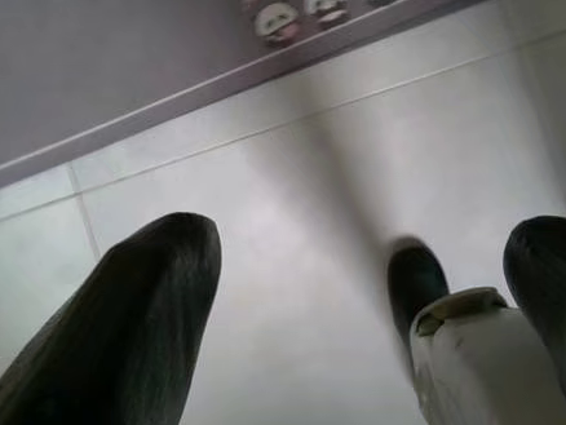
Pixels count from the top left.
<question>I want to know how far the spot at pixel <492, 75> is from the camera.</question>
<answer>It's roughly 58.1 centimetres from the lens.</answer>
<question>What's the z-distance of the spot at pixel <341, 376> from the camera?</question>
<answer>Estimated at 62.8 centimetres.</answer>
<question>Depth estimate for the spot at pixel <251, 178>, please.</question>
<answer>Depth: 63.0 centimetres.</answer>
